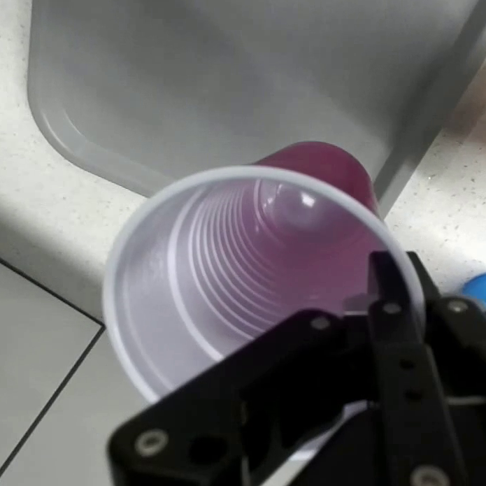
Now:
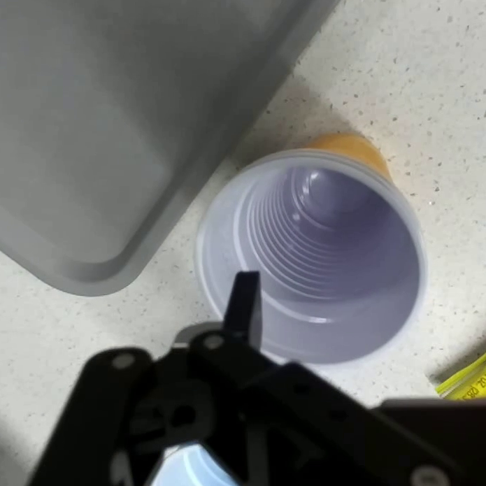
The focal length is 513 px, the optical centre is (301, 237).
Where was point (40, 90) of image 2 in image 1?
[267, 112]
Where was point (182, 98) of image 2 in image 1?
[391, 89]
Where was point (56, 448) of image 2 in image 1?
on the gripper
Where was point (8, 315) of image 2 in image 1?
hidden
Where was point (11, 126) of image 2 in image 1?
[246, 145]
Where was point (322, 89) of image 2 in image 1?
out of view
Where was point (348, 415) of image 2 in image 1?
on the gripper
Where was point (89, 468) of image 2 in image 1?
on the gripper
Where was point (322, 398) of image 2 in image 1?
on the gripper
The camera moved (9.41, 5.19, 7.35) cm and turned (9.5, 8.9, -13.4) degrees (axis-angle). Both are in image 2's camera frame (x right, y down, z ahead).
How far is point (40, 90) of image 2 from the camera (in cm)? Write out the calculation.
Match in image 1: (267, 112)
Lens distortion: small
Corrected for the turn = (267, 112) rotated by (-9.5, -8.9, 13.4) degrees = (208, 184)
Parallax in x = 208 − 40 = 168 px
Pixels from centre = 208 − 301 = -93 px
Depth = (focal length × move right − pixels from centre × move ahead) ÷ parallax = (513 × 9.41 − (-93) × 7.35) ÷ 168 = (4827.33 − (-683.55)) ÷ 168 = 5510.88 ÷ 168 = 32.8 cm
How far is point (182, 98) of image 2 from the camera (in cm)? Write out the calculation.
Match in image 1: (391, 89)
Lens distortion: small
Corrected for the turn = (391, 89) rotated by (-9.5, -8.9, 13.4) degrees = (330, 193)
Parallax in x = 330 − 182 = 148 px
Pixels from centre = 330 − 301 = 29 px
Depth = (focal length × move right − pixels from centre × move ahead) ÷ parallax = (513 × 9.41 − 29 × 7.35) ÷ 148 = (4827.33 − 213.15) ÷ 148 = 4614.18 ÷ 148 = 31.2 cm
